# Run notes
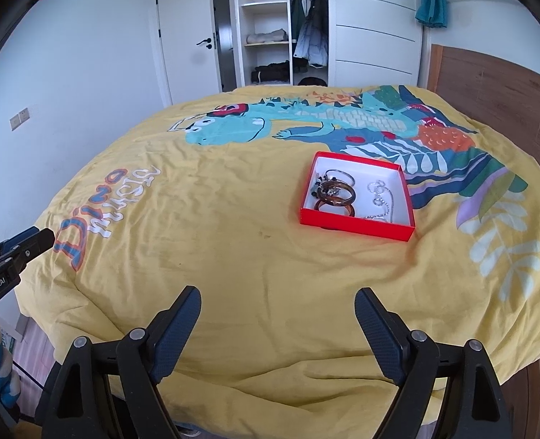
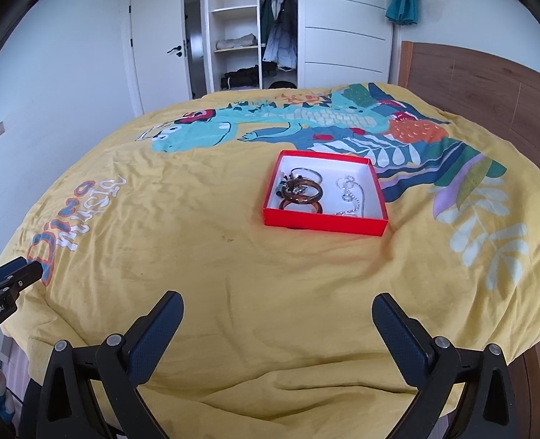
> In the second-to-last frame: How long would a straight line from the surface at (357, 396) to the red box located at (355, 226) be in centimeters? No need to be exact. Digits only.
26
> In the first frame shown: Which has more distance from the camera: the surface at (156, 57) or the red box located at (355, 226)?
surface at (156, 57)
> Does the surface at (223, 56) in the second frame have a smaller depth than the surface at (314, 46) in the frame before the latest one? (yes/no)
no
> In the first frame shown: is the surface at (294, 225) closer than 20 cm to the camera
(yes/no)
no
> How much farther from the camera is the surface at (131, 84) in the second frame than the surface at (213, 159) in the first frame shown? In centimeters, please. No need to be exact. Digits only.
122
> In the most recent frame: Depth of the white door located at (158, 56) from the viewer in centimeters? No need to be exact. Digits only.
151
